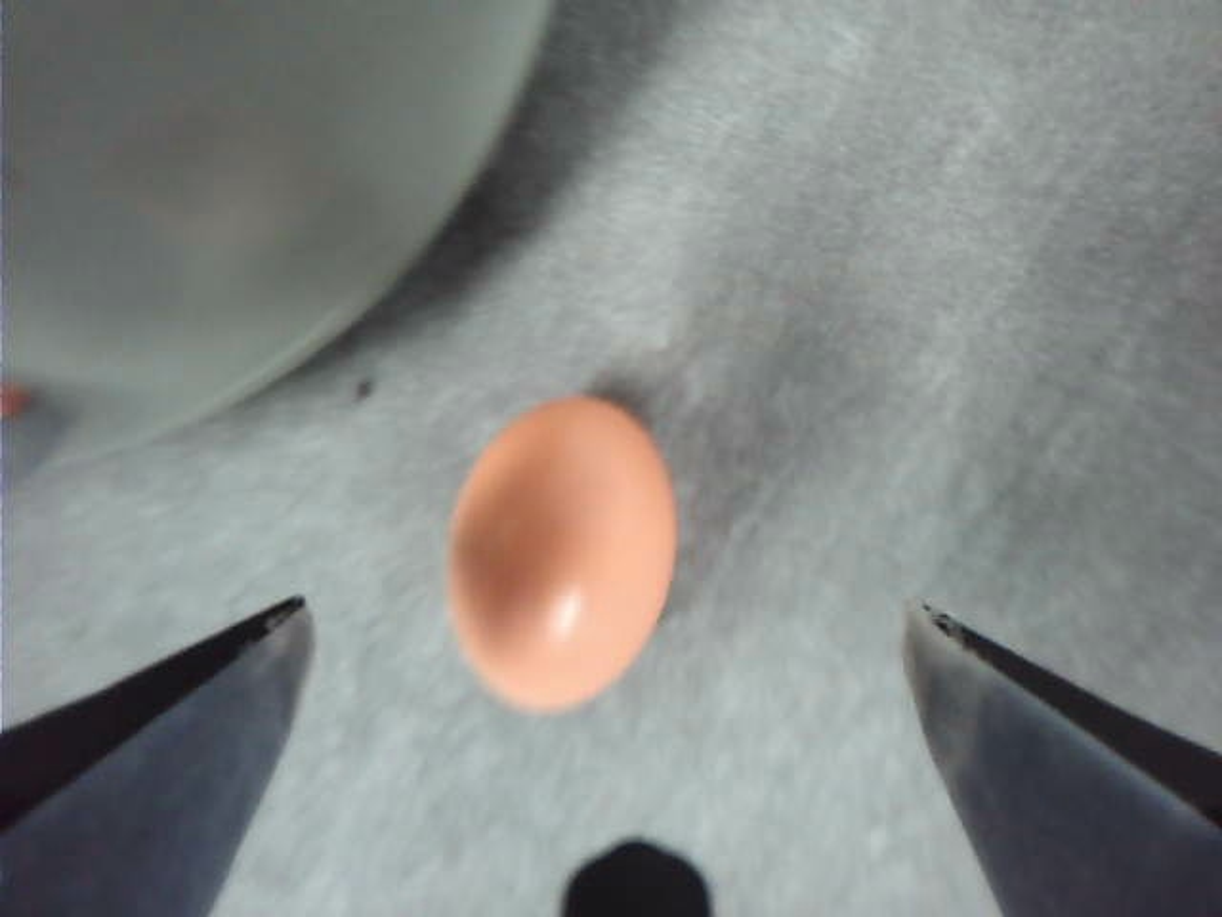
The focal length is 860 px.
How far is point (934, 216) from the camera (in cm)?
18.3
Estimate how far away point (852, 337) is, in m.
0.18
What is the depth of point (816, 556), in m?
0.18
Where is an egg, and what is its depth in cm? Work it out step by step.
Pixel: (564, 551)
Endpoints: (562, 398), (562, 709)
Size in pixels = 709 - 398 = 311 px
Actual size ≈ 6.0 cm
Distance = focal length · actual size / size in pixels = 860 · 6.0 / 311 = 16.6 cm
